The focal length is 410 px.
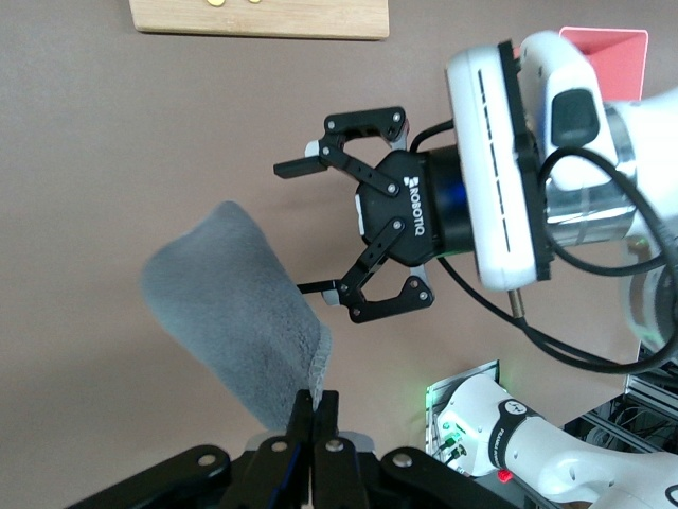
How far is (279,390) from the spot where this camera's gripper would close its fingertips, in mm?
18

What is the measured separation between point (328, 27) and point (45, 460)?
675 millimetres

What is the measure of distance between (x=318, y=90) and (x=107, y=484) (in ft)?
2.03

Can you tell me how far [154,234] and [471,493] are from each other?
0.51 m

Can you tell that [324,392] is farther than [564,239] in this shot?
No

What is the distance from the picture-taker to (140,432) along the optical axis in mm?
565

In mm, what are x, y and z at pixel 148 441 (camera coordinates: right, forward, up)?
(-273, 574, -257)

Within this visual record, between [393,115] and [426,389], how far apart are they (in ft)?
2.19

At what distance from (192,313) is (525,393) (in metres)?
1.01

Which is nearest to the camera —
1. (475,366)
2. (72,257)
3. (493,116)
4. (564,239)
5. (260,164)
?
(493,116)

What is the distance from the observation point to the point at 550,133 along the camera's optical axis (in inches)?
8.45

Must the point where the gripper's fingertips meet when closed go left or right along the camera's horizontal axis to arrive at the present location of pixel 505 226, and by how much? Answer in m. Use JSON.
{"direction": "right", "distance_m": 0.105}

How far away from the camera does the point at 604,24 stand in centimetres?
83.2

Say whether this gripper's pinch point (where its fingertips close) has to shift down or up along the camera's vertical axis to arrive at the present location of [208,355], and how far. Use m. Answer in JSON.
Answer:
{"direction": "up", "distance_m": 0.022}

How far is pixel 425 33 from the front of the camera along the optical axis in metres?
0.64

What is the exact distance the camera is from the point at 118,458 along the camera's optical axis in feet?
1.83

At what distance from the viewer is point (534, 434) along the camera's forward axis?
746mm

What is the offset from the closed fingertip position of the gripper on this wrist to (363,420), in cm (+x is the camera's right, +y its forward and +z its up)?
(5.0, 59.8, -23.8)

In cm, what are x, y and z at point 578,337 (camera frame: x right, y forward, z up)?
(61.7, 106.2, -20.5)

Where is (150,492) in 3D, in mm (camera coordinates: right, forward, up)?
(-45, 96, -55)

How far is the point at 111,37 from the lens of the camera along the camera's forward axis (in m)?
0.46

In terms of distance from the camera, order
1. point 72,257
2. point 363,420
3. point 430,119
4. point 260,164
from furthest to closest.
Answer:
point 363,420
point 430,119
point 260,164
point 72,257

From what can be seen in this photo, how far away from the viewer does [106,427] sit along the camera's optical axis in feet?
1.78

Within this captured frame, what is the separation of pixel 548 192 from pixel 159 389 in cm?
54.3

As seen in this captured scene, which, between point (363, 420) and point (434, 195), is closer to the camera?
point (434, 195)

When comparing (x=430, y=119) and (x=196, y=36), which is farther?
(x=430, y=119)

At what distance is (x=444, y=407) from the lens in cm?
88.1
